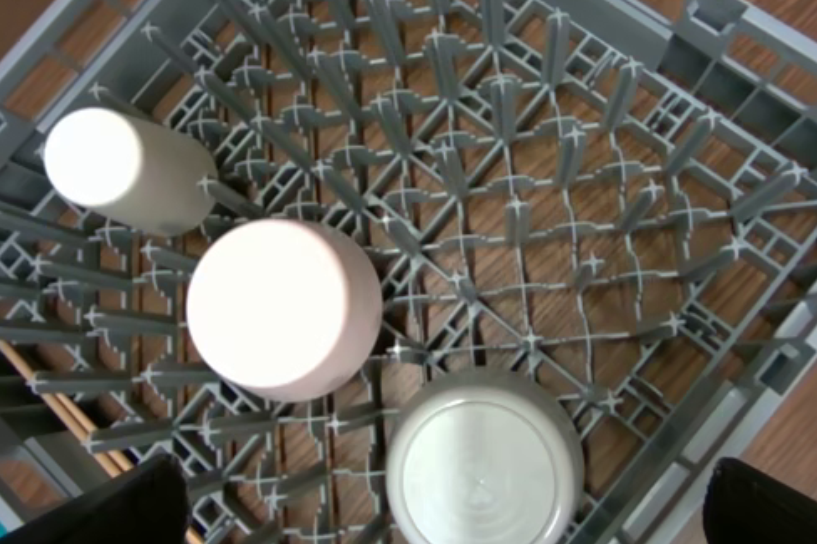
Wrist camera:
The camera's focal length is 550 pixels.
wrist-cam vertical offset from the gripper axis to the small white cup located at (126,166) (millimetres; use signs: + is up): 6
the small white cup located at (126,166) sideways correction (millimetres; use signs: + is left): 182
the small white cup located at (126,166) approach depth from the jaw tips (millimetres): 234
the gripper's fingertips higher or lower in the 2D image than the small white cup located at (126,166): lower
